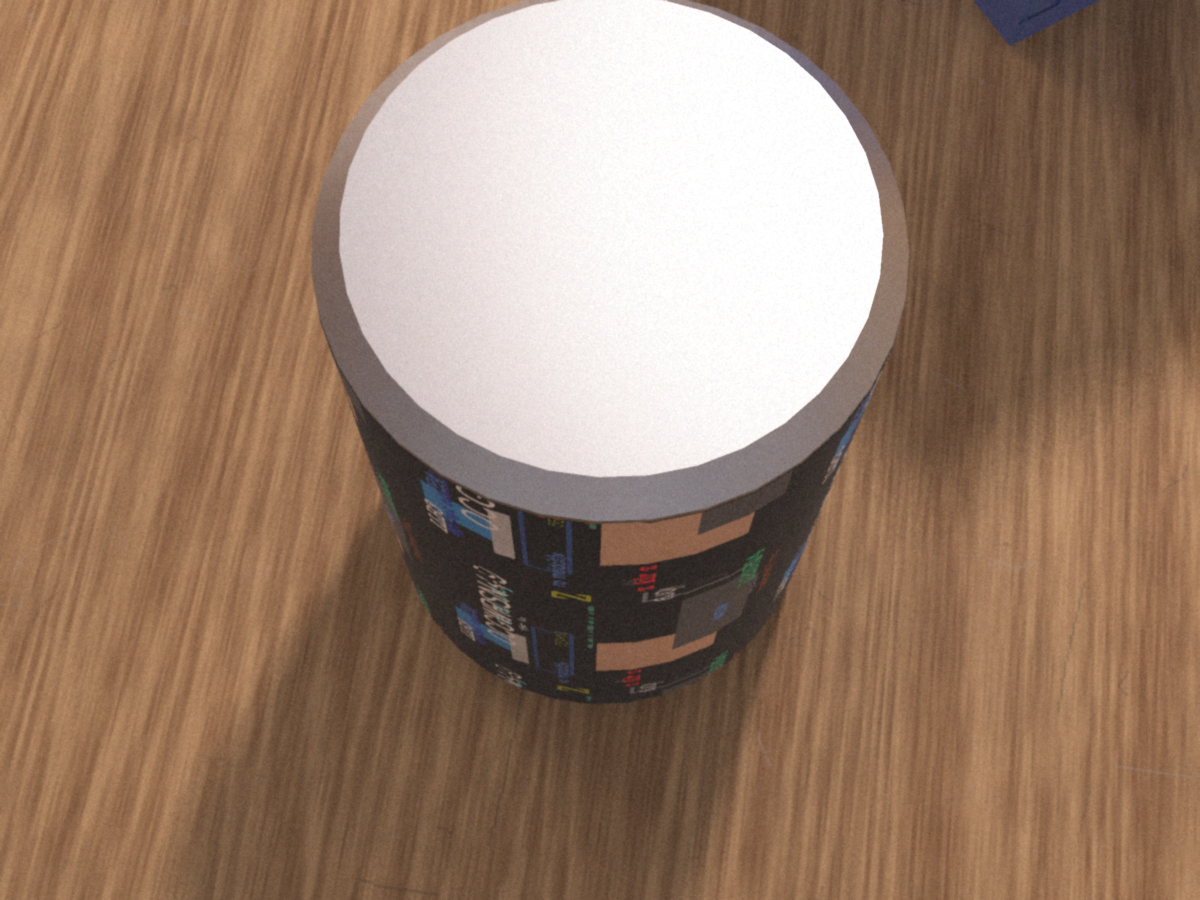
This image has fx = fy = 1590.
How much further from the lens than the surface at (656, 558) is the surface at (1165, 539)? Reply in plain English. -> The depth gap between the surface at (656, 558) and the farther surface at (1165, 539) is 0.096 metres.
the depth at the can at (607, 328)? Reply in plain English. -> The estimated depth of the can at (607, 328) from the camera is 0.189 metres.
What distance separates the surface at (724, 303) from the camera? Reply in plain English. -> The surface at (724, 303) appears at a camera distance of 0.190 metres.
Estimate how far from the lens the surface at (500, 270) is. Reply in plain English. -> In this image, the depth of the surface at (500, 270) is roughly 0.191 metres.
